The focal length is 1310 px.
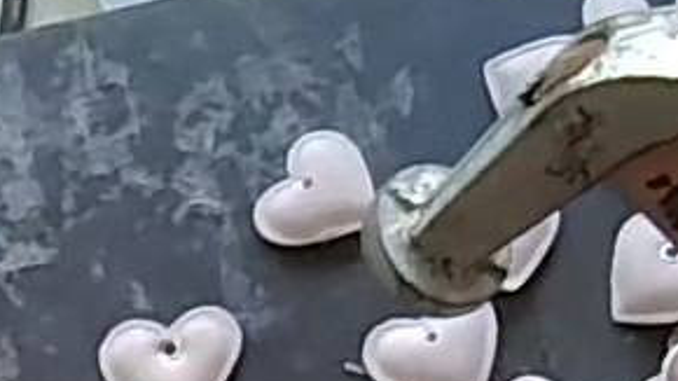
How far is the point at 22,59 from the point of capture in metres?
0.374

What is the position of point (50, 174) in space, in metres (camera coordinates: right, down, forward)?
(-0.078, -0.004, 0.361)

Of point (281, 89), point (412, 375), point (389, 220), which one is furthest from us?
point (281, 89)

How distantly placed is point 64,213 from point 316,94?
75 millimetres

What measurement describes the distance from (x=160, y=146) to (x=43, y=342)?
2.40 inches

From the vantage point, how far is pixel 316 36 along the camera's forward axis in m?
0.373

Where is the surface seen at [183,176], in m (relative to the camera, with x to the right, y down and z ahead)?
(-0.042, -0.004, 0.358)

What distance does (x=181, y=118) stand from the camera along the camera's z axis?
36.5 cm

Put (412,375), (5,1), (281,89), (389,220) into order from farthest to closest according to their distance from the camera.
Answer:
(5,1) > (281,89) > (412,375) > (389,220)

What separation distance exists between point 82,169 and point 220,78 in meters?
0.045

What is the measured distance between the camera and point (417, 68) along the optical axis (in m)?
0.365

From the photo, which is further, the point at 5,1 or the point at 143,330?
the point at 5,1

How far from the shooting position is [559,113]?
0.716 feet

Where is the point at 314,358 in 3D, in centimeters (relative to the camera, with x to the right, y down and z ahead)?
(-0.6, 4.3, 33.7)

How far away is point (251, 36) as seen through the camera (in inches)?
14.74

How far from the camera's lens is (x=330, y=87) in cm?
36.6

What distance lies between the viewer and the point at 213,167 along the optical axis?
359 mm

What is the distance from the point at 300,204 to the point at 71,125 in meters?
0.069

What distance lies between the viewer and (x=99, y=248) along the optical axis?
1.153 feet

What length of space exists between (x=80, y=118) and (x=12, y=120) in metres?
0.018

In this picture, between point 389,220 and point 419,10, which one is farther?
point 419,10

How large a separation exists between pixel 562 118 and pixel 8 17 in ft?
0.775

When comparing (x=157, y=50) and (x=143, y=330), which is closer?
(x=143, y=330)
